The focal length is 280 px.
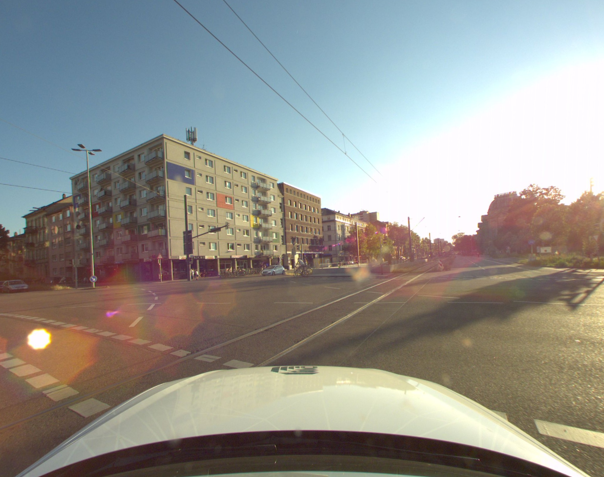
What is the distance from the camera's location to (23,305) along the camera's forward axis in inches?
534

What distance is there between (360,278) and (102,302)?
614 inches

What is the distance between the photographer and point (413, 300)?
9.43 metres

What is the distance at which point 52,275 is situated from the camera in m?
60.1

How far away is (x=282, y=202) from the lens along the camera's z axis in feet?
223

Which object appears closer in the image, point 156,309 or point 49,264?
point 156,309

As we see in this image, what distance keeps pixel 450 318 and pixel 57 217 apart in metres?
77.4

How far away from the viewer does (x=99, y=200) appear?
49714 mm

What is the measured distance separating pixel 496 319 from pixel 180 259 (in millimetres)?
45489

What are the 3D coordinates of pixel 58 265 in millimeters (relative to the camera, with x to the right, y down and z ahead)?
(-52680, 5689, 58759)

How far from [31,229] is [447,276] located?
280 feet

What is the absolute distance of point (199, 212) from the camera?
149ft

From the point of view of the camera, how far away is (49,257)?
60930mm

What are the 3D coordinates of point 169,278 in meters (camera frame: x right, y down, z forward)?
(-21.45, 6.36, 44.55)

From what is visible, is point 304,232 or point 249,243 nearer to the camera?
point 249,243

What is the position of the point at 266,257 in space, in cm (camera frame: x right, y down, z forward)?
(-822, 437, 6414)

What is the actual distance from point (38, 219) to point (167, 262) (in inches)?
1770

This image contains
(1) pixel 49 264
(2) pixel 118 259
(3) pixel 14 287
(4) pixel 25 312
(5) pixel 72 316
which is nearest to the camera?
(5) pixel 72 316

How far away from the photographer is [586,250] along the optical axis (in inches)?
1176

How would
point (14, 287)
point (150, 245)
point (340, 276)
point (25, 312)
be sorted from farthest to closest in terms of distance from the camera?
point (150, 245) > point (14, 287) > point (340, 276) > point (25, 312)

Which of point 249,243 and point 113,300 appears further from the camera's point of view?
point 249,243

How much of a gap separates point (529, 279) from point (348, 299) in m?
11.3

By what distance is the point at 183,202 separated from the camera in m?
42.9
